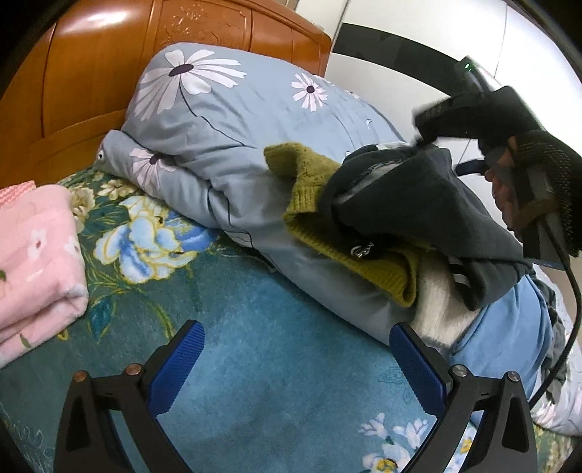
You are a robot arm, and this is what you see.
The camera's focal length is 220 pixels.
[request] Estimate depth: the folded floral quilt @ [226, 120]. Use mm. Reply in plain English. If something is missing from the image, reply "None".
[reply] In camera coordinates, the folded floral quilt @ [226, 120] has a depth of 302 millimeters.
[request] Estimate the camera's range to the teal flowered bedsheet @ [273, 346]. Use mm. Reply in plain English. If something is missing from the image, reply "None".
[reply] From the look of it, the teal flowered bedsheet @ [273, 346] is 210 millimeters from the camera.
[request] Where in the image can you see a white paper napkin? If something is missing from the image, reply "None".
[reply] None
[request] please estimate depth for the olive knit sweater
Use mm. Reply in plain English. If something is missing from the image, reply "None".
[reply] The olive knit sweater lies at roughly 211 millimeters from the camera.
